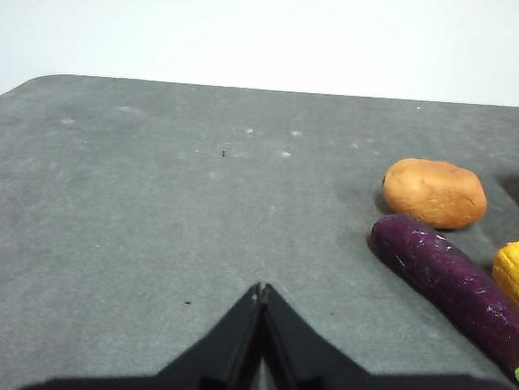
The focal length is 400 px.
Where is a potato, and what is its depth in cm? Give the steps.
Pixel: (435, 191)
Edge pixels: (385, 174), (485, 211)
Size in pixels = sqrt((485 - 385)^2 + (211 - 174)^2) = 107 px
Actual size ≈ 9.3 cm
Distance = focal length * actual size / size in pixels = 400 * 9.3 / 107 = 34.8 cm
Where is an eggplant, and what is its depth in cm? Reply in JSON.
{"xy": [456, 282], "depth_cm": 27.5}
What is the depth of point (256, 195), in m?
0.414
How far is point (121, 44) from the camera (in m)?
0.689
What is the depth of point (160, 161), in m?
0.463
